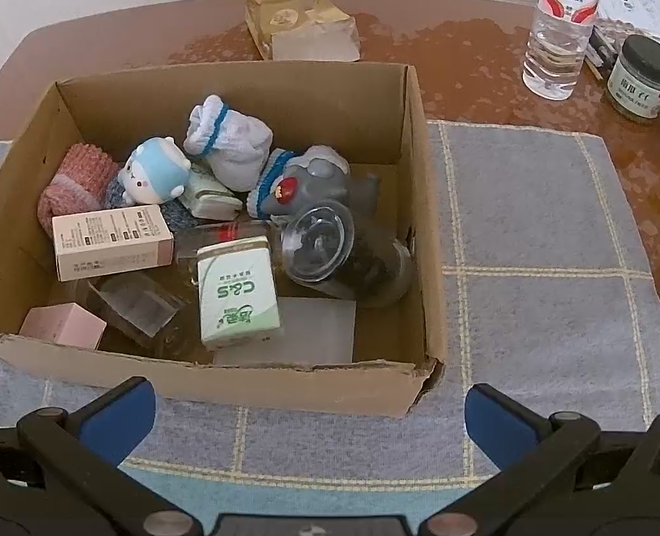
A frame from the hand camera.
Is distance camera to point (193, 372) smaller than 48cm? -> yep
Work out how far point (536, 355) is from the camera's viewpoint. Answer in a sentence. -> The camera sees point (536, 355) at a depth of 31.0cm.
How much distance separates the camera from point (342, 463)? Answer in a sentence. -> Judging by eye, point (342, 463) is 27.8cm from the camera.
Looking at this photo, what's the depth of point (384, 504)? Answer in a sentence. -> The scene depth at point (384, 504) is 26.5cm.
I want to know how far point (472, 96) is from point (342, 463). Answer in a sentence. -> Point (472, 96) and point (342, 463) are 36.3cm apart.
